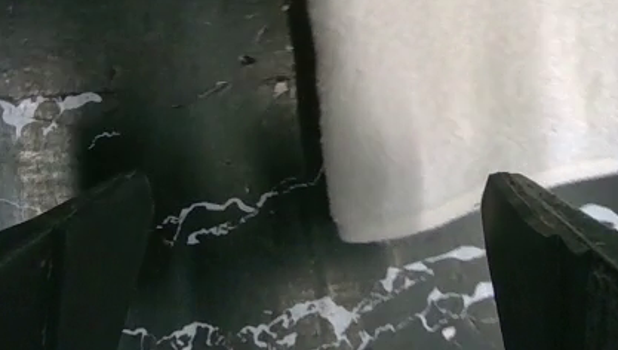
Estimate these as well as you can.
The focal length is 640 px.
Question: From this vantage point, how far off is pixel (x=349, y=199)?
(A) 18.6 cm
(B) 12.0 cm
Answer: (A) 18.6 cm

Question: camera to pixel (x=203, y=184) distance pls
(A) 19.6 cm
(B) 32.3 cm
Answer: (A) 19.6 cm

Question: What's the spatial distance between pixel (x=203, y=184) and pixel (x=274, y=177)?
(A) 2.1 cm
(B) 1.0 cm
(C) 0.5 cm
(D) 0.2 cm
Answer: (A) 2.1 cm

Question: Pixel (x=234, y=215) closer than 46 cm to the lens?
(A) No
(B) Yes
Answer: (B) Yes

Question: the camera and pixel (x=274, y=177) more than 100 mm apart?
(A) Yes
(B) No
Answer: (A) Yes

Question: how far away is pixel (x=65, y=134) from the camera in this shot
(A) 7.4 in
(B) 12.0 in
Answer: (A) 7.4 in

